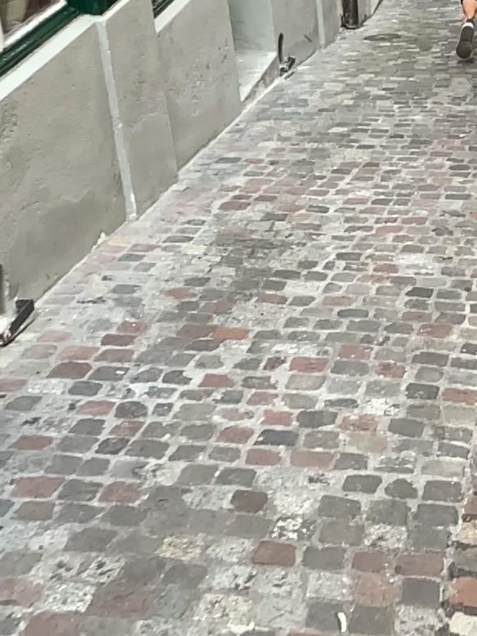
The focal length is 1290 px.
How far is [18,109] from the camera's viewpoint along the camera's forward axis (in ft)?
12.7

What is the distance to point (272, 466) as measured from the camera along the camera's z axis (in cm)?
309

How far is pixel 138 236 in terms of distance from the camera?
4.61 m

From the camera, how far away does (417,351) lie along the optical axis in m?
3.64

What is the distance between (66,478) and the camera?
3.08 meters

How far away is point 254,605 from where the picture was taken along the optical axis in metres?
2.57

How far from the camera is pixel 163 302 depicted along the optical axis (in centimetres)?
405

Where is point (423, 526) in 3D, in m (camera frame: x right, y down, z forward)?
(0.40, 0.45, 2.80)

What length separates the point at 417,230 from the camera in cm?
455

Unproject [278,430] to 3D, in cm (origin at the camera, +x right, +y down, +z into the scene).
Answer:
(10, 28, 325)

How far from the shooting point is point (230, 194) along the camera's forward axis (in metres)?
4.99
